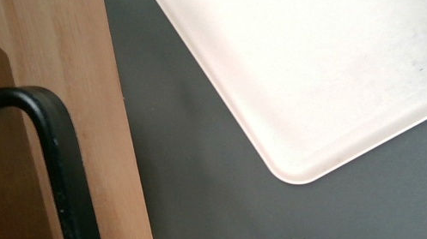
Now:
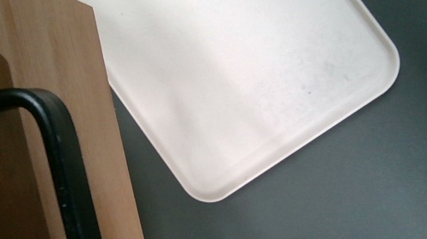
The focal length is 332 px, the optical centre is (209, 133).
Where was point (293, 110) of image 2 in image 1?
[399, 88]
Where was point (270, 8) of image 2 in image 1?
out of view
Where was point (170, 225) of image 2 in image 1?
[248, 206]
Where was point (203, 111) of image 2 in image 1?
[295, 87]
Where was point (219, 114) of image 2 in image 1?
[313, 90]
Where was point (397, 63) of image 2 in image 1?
out of view
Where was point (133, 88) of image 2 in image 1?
[218, 59]
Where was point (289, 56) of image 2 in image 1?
[401, 28]
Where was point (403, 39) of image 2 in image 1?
out of view
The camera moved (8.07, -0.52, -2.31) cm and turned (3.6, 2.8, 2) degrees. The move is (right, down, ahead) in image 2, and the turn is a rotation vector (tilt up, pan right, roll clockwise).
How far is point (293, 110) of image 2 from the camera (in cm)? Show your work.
Same point in image 1: (399, 88)
Lens distortion: small
With the camera's turn undone = (399, 88) rotated by (-3.6, -2.8, -2) degrees = (376, 104)
Disparity in x = 376 - 293 = 83 px
Pixels from centre = 376 - 209 = 167 px
Depth = (focal length · move right - pixels from centre · move ahead) / disparity = (332 · 8.07 - 167 · (-2.31)) / 83 = (2679.24 - (-385.77)) / 83 = 3065.01 / 83 = 36.9 cm
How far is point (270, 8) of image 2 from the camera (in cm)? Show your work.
Same point in image 1: out of view, so can't triangulate
Depth by eye ≈ 35.3 cm
